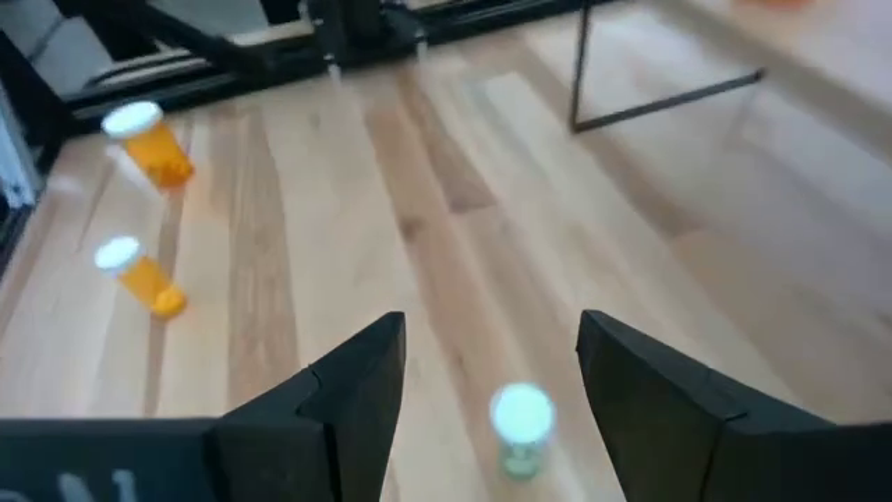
<question>If my eyes are on the white ribbed cap at x=521, y=409 and I'm where the camera is, should I glance left or right to spot the small orange medicine bottle at x=119, y=257?</question>
<answer>left</answer>
<question>Wedging a spacer between the small orange medicine bottle at x=119, y=257 and the white ribbed cap at x=521, y=409, should it be placed just left or right of the white ribbed cap at x=521, y=409 in the image?</question>
<answer>left</answer>
<question>In standard image coordinates, where y grows downward, which of the white ribbed cap at x=521, y=409 or the small orange medicine bottle at x=119, y=257 has the smaller y value?</question>
<answer>the small orange medicine bottle</answer>
<question>Would the small orange medicine bottle at x=119, y=257 take up more of the picture if it were relocated to the white ribbed cap at x=521, y=409's position?</question>
<answer>yes</answer>
